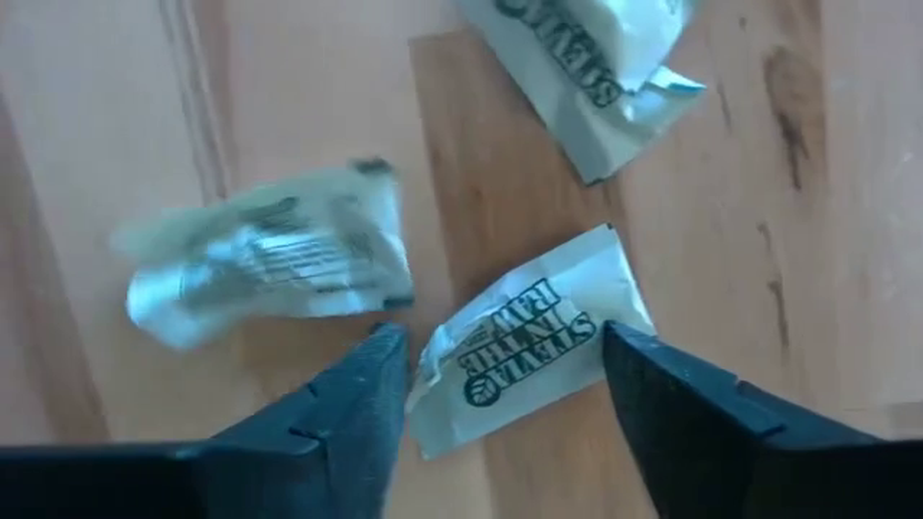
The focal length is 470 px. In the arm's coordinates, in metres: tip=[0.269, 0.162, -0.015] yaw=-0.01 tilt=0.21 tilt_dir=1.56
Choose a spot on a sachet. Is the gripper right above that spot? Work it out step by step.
Sachet: pixel (522, 346)
Going straight down, the gripper lands at: (514, 341)
Gap right in the picture ≈ 0.001 m
Gap up in the picture ≈ 0.001 m
Picture right, in the arm's axes = (cos(yaw), sin(yaw)) = (cos(-0.01), sin(-0.01)) = (1.000, -0.010)
Picture up, in the arm's axes = (-sin(yaw), cos(yaw)) = (0.010, 1.000)
Move = gap right · picture right + gap up · picture up = 0.001 · (1.000, -0.010) + 0.001 · (0.010, 1.000) = (0.001, 0.001) m
Target = tip + move = (0.269, 0.162) + (0.001, 0.001) = (0.270, 0.163) m
Length of the move = √(0.001² + 0.001²) = 0.001 m
Lined up (within 0.02 m)? 0.001 < 0.02, so yes
